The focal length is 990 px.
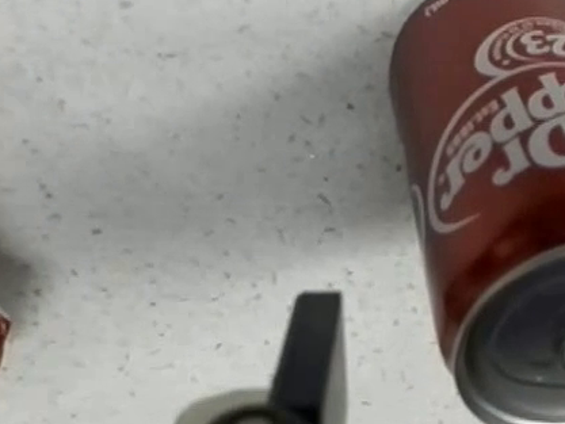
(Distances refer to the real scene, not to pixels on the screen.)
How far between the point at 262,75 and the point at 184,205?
48mm

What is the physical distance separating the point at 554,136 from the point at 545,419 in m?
0.055

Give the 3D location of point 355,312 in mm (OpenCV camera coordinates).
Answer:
(23, 32, 312)

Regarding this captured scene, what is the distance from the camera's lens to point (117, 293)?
305 millimetres

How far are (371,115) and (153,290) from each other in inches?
3.45

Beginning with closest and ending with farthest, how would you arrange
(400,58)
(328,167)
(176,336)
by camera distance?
(400,58)
(328,167)
(176,336)

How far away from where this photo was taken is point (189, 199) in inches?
11.14

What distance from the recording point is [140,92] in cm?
26.1

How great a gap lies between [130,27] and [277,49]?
3.6 cm

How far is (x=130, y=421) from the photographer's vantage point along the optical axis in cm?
34.3

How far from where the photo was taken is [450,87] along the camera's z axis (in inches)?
8.19

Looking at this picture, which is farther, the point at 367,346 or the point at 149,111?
the point at 367,346

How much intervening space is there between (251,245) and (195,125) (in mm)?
44

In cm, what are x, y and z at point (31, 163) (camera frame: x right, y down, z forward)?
(-6.5, -1.3, 27.5)

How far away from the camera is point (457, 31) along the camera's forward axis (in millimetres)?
219

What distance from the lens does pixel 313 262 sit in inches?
11.75

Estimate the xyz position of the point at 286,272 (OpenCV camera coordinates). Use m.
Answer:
(0.002, 0.018, 0.302)

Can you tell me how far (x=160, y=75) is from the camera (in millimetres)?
258

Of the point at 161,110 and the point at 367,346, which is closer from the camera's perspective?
the point at 161,110

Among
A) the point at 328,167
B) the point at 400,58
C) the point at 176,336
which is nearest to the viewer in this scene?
the point at 400,58

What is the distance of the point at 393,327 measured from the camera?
0.318 metres

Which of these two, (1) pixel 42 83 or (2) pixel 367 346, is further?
(2) pixel 367 346

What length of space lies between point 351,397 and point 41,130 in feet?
0.455
